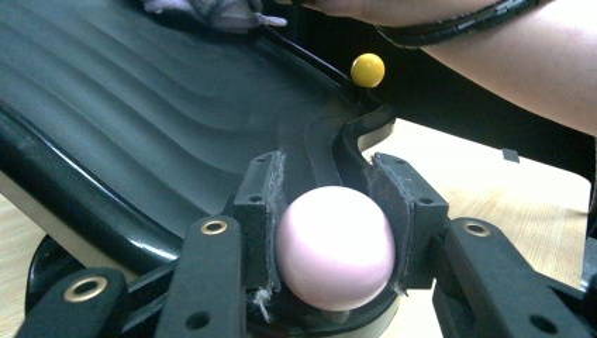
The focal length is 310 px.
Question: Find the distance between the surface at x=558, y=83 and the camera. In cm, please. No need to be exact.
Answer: 20 centimeters.

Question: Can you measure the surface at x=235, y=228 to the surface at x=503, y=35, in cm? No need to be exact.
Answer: 22 centimeters.

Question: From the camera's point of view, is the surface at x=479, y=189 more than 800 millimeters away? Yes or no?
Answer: No.

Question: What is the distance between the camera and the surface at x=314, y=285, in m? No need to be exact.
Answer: 0.07 meters.

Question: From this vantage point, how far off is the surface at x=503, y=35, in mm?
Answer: 199 millimeters.

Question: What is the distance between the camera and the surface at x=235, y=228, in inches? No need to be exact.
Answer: 3 inches.

